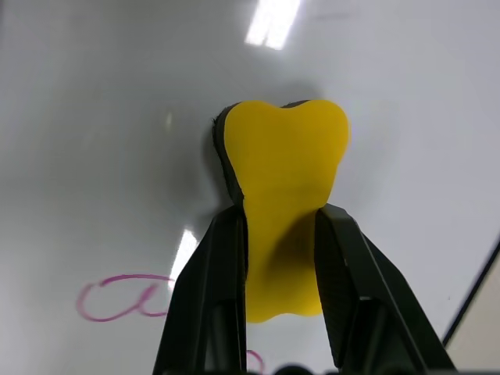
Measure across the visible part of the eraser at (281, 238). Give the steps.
Physical size ≈ 6.3 cm
Opposite edges: (280, 107), (283, 314)
Apparent size = √((283 - 280)² + (314 - 107)²) = 207 px
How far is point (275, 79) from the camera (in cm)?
10.0
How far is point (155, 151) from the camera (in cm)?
9.8
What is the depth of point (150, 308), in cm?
11.8
